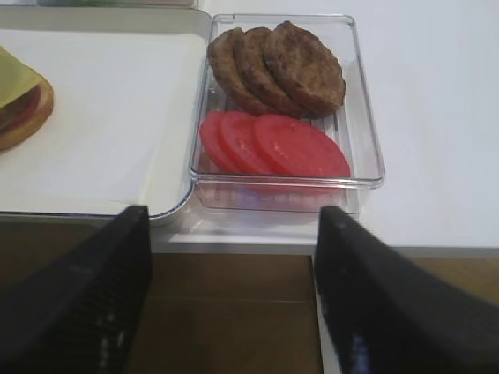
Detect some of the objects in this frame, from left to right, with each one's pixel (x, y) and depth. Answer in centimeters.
red tomato slice: [33, 105]; 36.9 cm
red tomato slice: [209, 129]; 32.0 cm
brown burger patty: [220, 50]; 35.9 cm
red tomato slice: [236, 135]; 31.8 cm
brown burger patty: [252, 69]; 35.0 cm
red tomato slice: [291, 146]; 33.1 cm
brown burger patty: [298, 61]; 37.4 cm
clear plastic tray: [353, 128]; 38.0 cm

